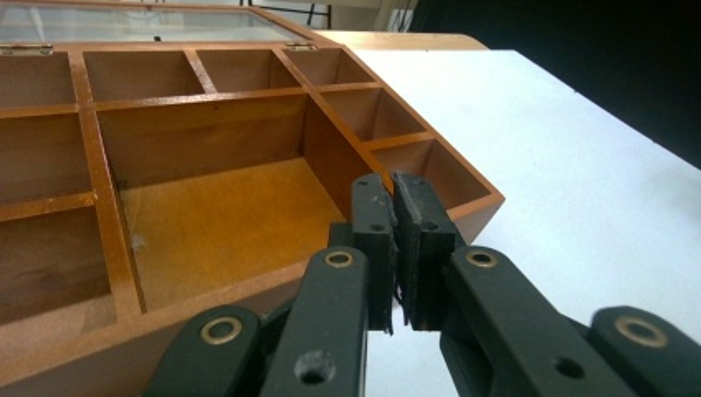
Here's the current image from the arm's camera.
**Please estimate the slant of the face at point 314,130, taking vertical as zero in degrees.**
0°

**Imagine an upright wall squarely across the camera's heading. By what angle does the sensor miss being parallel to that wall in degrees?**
43°

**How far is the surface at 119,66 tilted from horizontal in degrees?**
86°

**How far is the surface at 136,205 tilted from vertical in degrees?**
89°

